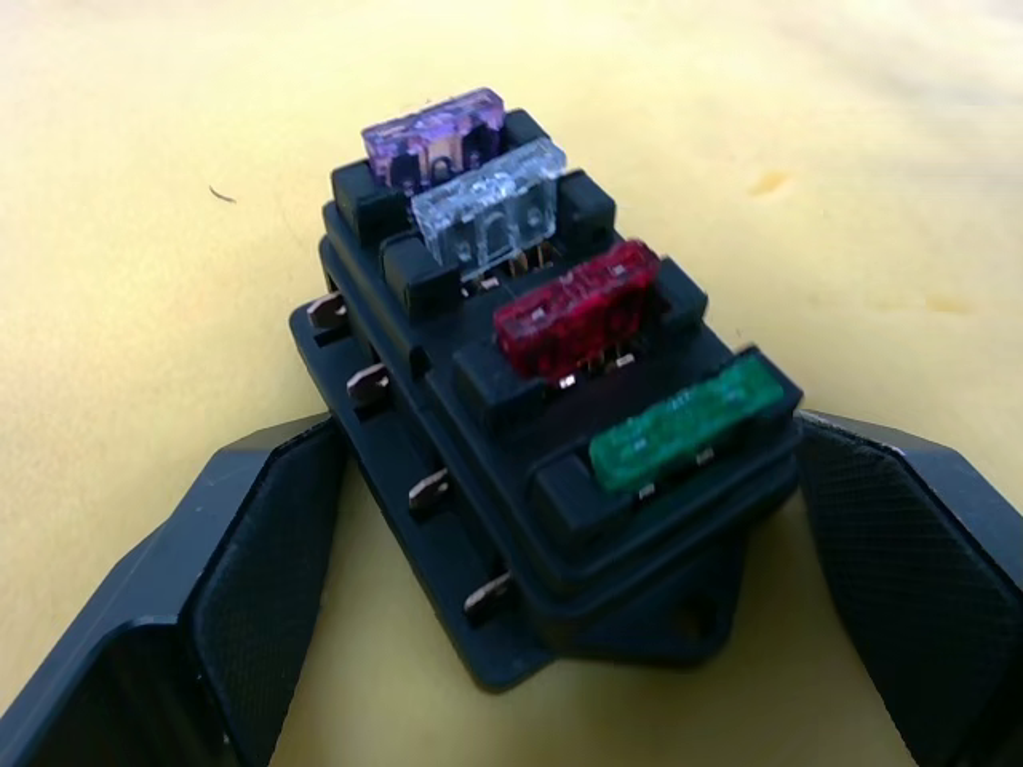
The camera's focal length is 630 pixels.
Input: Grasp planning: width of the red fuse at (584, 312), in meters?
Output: about 0.011 m
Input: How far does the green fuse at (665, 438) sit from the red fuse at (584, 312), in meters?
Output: about 0.018 m
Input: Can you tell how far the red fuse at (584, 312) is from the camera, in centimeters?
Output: about 7.6 cm
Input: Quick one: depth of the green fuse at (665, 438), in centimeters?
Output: about 6.9 cm
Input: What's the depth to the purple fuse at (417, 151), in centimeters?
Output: about 8.9 cm
